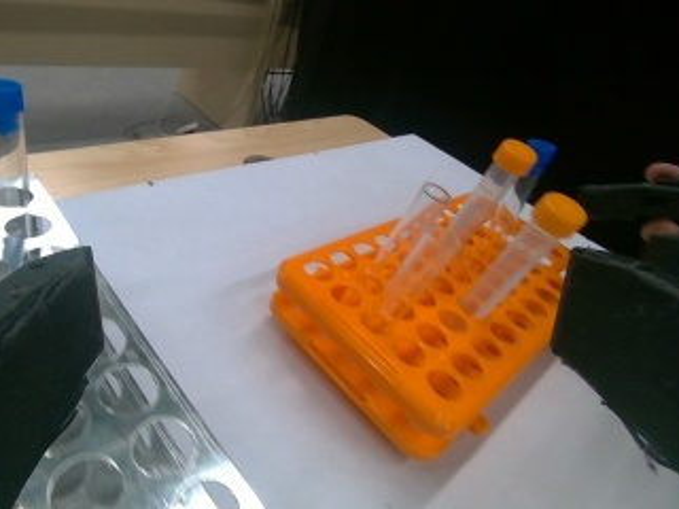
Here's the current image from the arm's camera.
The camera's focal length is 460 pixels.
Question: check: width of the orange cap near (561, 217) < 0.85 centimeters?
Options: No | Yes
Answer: No

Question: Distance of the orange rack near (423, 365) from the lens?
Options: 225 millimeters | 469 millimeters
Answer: 225 millimeters

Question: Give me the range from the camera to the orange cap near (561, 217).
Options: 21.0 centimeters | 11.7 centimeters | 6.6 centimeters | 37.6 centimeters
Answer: 21.0 centimeters

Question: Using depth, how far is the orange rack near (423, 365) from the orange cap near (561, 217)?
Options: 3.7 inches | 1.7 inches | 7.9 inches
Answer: 3.7 inches

